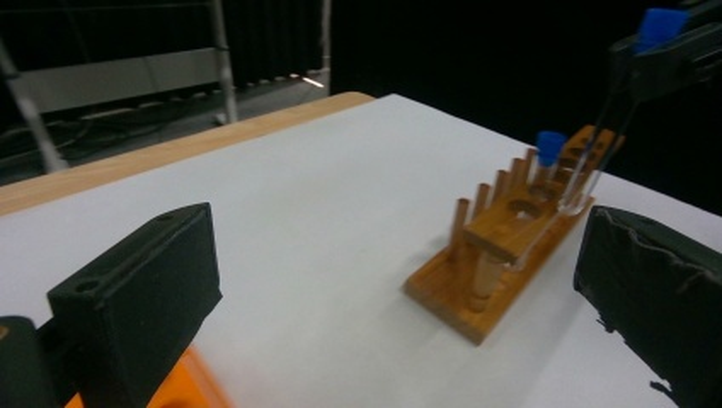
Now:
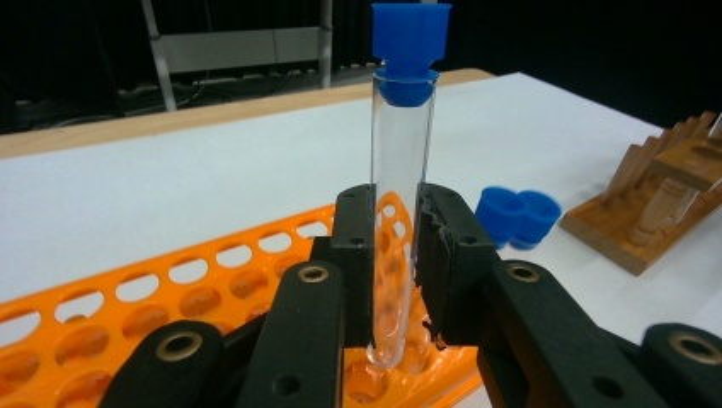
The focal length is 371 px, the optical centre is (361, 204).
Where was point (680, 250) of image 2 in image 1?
[526, 298]
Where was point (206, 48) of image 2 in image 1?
[84, 81]
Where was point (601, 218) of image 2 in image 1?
[444, 279]
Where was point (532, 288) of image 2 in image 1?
on the gripper
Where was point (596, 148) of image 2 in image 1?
[459, 179]
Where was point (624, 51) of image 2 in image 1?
[503, 56]
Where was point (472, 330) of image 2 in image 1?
on the gripper
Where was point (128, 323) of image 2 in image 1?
out of view
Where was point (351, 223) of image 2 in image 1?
on the gripper
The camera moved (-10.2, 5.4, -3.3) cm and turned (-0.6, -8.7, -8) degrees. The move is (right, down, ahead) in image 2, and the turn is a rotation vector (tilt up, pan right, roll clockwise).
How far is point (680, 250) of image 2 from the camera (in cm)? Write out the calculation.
Match in image 1: (526, 298)
Lens distortion: small
Corrected for the turn = (526, 298) rotated by (0.6, 8.7, 8) degrees = (582, 329)
Parallax in x = 582 - 680 = -98 px
Pixels from centre = 582 - 361 = 221 px
Depth = (focal length * move right - pixels from centre * move ahead) / parallax = (371 * (-10.2) - 221 * (-3.3)) / (-98) = (-3784.2 - (-729.3)) / (-98) = -3054.9 / (-98) = 31.2 cm
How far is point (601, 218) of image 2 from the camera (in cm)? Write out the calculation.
Match in image 1: (444, 279)
Lens distortion: small
Corrected for the turn = (444, 279) rotated by (0.6, 8.7, 8) degrees = (494, 294)
Parallax in x = 494 - 601 = -107 px
Pixels from centre = 494 - 361 = 133 px
Depth = (focal length * move right - pixels from centre * move ahead) / parallax = (371 * (-10.2) - 133 * (-3.3)) / (-107) = (-3784.2 - (-438.9)) / (-107) = -3345.3 / (-107) = 31.3 cm
